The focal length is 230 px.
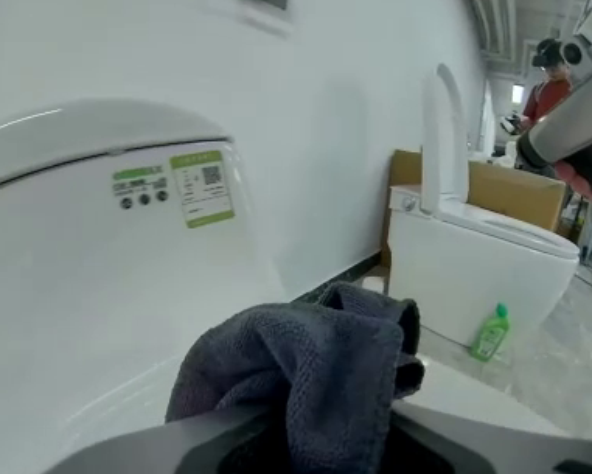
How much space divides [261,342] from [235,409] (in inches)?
1.10

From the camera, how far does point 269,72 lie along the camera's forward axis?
57.3 centimetres

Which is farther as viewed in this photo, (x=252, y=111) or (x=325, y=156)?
(x=325, y=156)

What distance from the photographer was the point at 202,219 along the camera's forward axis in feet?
0.787

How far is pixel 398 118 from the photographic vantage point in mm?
1087

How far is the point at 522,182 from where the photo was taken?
0.696 meters

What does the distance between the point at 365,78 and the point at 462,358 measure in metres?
1.104

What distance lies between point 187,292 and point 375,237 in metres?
1.112

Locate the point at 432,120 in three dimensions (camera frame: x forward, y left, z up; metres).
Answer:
(0.628, -0.399, 0.374)

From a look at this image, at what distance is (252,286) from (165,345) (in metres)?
0.115

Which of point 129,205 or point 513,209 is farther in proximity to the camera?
point 513,209

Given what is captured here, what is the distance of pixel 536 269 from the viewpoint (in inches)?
17.86

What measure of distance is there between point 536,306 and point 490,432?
792mm

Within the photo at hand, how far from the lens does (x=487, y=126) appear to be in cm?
305.5

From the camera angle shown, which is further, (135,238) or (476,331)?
(476,331)

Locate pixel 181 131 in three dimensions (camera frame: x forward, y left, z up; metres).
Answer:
(0.216, 0.110, 0.103)

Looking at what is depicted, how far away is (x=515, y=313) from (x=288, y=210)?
79.0cm

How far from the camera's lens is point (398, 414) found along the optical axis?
0.064 meters

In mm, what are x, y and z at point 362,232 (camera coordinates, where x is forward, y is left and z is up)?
(1101, -318, 28)

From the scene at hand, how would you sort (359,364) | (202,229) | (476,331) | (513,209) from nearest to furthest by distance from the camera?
(359,364), (202,229), (476,331), (513,209)

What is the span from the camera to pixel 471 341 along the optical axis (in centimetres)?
62.6

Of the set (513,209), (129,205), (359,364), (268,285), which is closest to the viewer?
(359,364)

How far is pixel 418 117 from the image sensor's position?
1253 mm
